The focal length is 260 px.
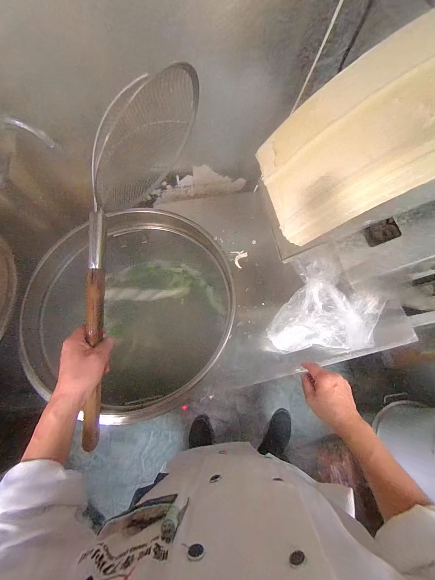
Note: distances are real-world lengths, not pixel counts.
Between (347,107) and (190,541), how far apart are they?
0.532m

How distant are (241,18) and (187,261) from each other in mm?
612

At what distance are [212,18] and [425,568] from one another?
809 mm

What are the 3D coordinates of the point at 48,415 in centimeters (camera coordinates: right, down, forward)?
(-22.0, 16.4, 33.6)

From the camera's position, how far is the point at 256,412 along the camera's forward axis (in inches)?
46.74

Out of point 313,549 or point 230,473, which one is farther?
point 230,473

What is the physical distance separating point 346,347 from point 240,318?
247 millimetres

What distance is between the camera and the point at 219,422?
1.172 m

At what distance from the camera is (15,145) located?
1.689ft

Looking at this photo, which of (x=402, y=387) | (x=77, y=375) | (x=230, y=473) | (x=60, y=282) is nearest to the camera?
(x=230, y=473)

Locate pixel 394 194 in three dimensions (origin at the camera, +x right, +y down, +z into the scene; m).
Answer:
(0.240, -0.130, 0.349)

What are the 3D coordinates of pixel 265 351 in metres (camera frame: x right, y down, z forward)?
(0.107, 0.136, 0.572)

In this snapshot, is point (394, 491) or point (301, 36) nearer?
point (394, 491)

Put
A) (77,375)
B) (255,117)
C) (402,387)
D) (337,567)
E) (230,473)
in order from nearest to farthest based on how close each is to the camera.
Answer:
(337,567)
(230,473)
(77,375)
(255,117)
(402,387)

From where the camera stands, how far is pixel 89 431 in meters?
0.398

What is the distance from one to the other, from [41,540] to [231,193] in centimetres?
80.4

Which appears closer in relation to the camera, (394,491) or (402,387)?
(394,491)

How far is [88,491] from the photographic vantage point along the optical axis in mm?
1031

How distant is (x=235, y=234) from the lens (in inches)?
27.28

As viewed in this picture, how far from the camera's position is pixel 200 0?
0.414 metres

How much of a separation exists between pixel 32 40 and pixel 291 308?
26.14 inches

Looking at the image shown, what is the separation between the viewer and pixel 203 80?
52.5cm

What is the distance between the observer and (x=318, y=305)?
53.7 cm
